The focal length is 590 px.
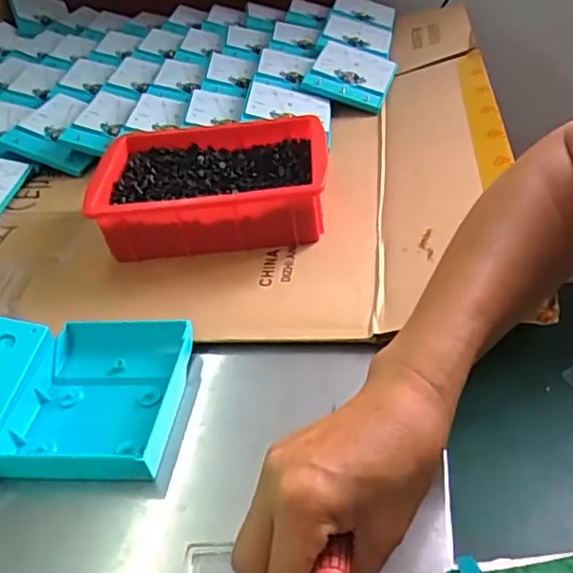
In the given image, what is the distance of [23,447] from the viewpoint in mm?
406

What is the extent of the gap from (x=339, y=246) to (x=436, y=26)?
20.17 inches

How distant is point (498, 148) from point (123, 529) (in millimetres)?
438

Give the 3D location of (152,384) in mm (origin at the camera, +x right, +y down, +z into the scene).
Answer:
(-93, 68, 428)

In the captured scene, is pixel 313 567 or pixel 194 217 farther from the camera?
pixel 194 217

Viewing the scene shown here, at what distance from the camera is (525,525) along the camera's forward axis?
105.0cm

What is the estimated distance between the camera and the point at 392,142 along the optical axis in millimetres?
602

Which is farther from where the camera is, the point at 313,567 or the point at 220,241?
the point at 220,241

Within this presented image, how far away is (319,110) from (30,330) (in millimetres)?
401

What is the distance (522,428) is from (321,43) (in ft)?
2.880

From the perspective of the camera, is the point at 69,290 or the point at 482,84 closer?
the point at 69,290

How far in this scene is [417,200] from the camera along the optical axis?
0.513 meters

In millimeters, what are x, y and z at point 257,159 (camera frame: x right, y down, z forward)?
(-27, -120, 557)

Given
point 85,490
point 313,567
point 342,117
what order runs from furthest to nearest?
point 342,117, point 85,490, point 313,567

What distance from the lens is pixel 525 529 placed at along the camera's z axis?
3.419 feet

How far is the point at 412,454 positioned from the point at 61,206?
1.507 ft

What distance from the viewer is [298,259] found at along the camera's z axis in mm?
496

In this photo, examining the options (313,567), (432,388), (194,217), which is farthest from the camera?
(194,217)

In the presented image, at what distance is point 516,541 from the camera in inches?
40.47

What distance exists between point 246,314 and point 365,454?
213mm

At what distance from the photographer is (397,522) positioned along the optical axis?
10.57 inches

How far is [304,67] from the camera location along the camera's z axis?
2.416 feet

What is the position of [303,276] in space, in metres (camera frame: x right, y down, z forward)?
(0.014, -0.008, 0.477)
